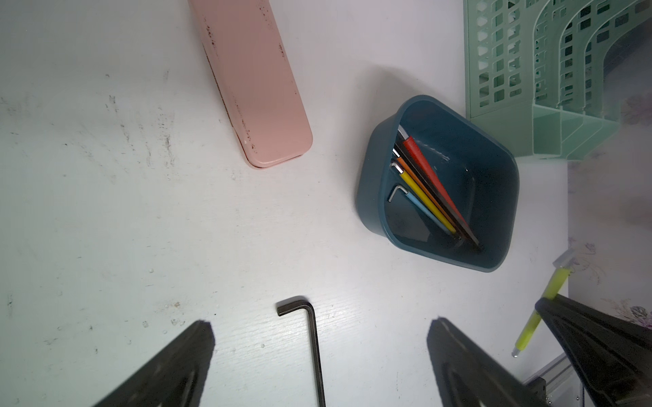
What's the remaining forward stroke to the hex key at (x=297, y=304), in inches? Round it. 5 inches.
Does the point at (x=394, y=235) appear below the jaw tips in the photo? No.
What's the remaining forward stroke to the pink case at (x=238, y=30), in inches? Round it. 7 inches.
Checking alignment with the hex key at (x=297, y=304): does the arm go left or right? Left.
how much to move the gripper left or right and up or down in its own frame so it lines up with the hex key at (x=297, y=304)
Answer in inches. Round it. 1 inch left, 5 inches down.
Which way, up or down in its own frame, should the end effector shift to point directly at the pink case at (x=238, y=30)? Up.
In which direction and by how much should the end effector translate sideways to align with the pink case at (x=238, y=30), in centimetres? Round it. 7 centimetres left.
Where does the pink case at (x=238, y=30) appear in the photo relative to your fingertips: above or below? The pink case at (x=238, y=30) appears above the fingertips in the photo.
